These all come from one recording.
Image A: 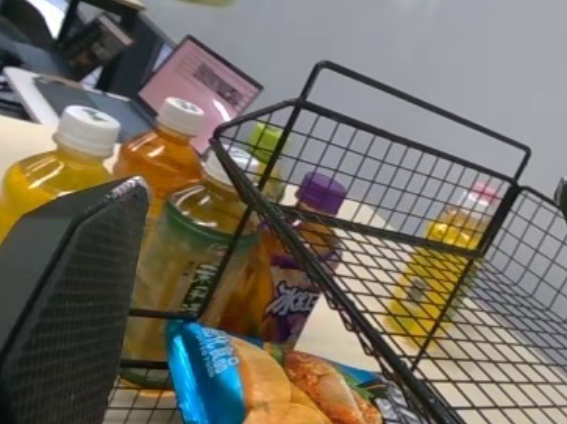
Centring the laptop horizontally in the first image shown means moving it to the right.
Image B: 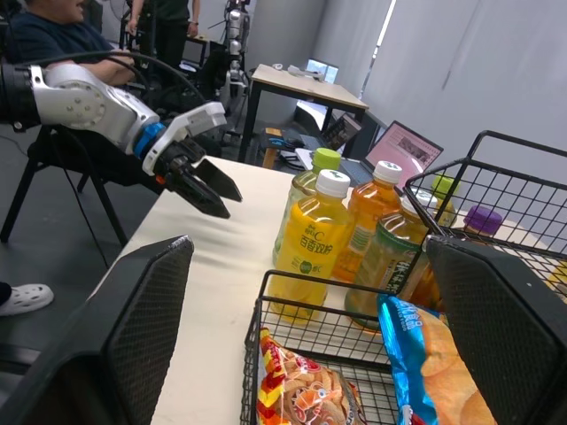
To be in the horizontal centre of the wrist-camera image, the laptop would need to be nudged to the left.
